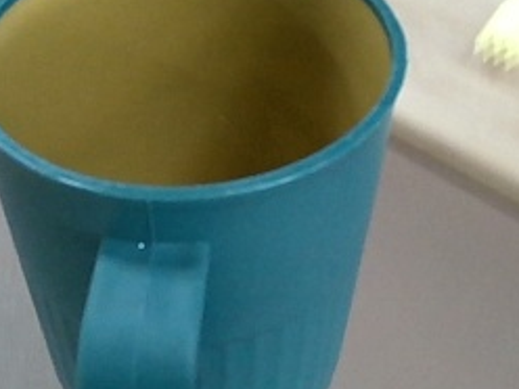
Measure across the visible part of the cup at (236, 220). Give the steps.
Physical size ~ 6.7 cm
Edge pixels: (30, 288), (376, 176)
Size in the image = sqrt((376 - 30)**2 + (288 - 176)**2) = 364 px
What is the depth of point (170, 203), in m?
0.12
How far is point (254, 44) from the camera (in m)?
0.18
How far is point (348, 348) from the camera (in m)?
0.30
